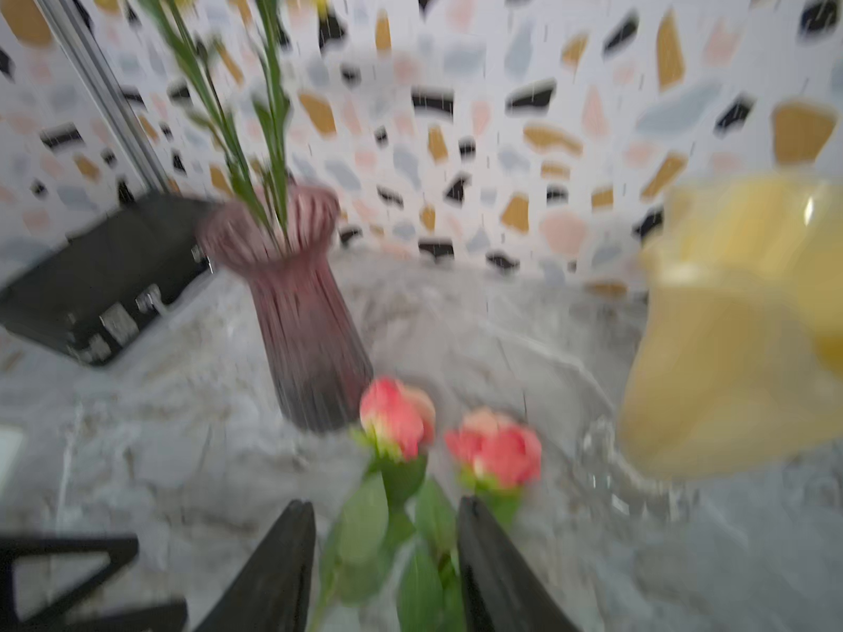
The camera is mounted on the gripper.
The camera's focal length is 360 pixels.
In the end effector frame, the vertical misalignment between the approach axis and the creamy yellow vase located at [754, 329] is 2cm up.
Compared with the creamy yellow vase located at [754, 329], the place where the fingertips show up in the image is lower.
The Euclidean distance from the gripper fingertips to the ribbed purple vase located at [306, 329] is 20cm.
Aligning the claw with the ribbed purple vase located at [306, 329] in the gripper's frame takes 6cm left and 5cm down.
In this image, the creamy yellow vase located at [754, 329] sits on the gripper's right.
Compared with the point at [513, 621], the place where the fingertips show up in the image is higher.
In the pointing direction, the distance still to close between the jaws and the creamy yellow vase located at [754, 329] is 7cm.
